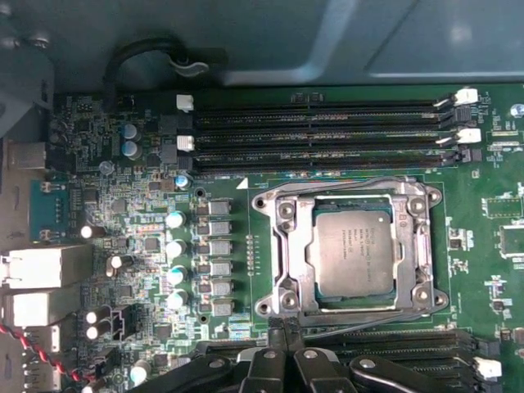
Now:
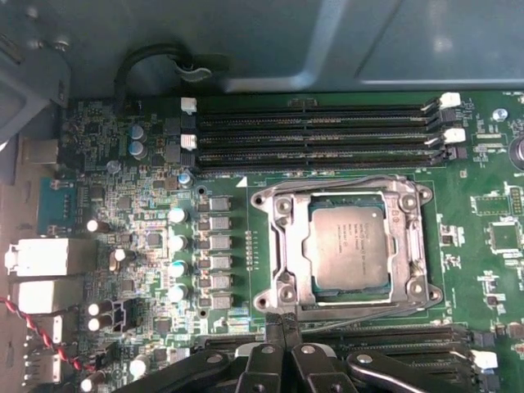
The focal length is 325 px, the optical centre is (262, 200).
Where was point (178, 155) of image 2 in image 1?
[174, 155]
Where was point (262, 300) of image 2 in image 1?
[263, 306]
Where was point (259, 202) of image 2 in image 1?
[261, 205]
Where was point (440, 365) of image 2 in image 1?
[442, 370]
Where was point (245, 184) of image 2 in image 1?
[245, 186]
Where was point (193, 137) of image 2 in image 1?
[190, 138]
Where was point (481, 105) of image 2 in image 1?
[498, 99]
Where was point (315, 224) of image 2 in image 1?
[319, 229]
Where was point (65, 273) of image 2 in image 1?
[59, 285]
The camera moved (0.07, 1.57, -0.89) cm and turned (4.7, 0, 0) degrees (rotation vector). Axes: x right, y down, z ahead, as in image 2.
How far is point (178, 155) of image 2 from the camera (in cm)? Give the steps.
Same point in image 1: (174, 155)
Lens distortion: small
Corrected for the turn = (174, 155) rotated by (-4.7, 0, 0) degrees = (175, 182)
Shift in y = 182 − 155 = 27 px
Pixels from centre = 182 − 200 = -18 px
Depth = (focal length × move down − pixels from centre × move ahead) / shift = (325 × 1.57 − (-18) × (-0.89)) / 27 = (510.25 − 16.02) / 27 = 494.23 / 27 = 18.3 cm
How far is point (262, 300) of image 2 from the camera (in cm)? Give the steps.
Same point in image 1: (263, 306)
Lens distortion: small
Corrected for the turn = (263, 306) rotated by (-4.7, 0, 0) degrees = (263, 336)
Shift in y = 336 − 300 = 36 px
Pixels from centre = 336 − 200 = 136 px
Depth = (focal length × move down − pixels from centre × move ahead) / shift = (325 × 1.57 − 136 × (-0.89)) / 36 = (510.25 − (-121.04)) / 36 = 631.29 / 36 = 17.5 cm
